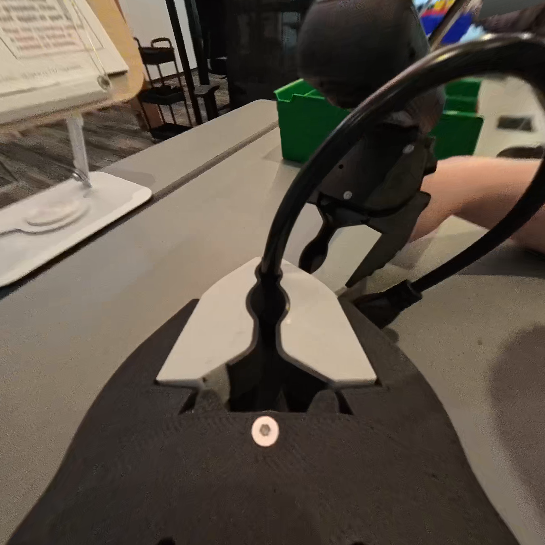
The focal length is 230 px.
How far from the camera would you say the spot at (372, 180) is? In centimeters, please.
Roughly 14.9 centimeters.
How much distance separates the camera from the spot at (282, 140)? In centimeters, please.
That's 40.7 centimeters.
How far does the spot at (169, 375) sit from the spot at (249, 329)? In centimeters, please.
Estimated: 2.7 centimeters.
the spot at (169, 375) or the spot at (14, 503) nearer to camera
The spot at (169, 375) is the nearer one.
